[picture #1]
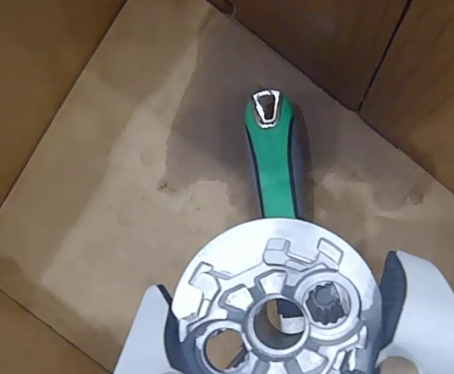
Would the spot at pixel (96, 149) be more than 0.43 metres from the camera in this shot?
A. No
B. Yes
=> A
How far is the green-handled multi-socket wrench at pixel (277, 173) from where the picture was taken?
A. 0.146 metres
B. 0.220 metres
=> B
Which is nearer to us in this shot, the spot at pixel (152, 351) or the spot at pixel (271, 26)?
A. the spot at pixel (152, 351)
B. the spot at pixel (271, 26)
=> A
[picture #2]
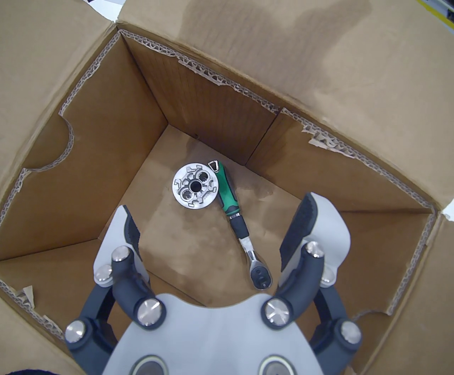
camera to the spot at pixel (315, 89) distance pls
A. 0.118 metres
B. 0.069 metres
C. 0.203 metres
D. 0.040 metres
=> A
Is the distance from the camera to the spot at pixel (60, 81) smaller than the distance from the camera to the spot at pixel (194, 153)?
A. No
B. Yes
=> B
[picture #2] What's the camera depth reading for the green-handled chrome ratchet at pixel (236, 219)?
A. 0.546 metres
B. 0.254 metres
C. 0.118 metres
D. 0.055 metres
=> B
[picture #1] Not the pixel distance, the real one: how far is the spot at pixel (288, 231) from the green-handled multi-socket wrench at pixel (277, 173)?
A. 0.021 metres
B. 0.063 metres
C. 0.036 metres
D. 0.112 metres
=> D
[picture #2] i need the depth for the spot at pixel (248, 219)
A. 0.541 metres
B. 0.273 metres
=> B
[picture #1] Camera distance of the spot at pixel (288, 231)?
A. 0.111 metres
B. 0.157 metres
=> A
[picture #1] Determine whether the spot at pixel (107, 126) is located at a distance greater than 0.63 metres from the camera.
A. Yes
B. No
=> B
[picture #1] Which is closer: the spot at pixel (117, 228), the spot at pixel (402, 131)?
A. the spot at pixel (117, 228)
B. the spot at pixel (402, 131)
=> B
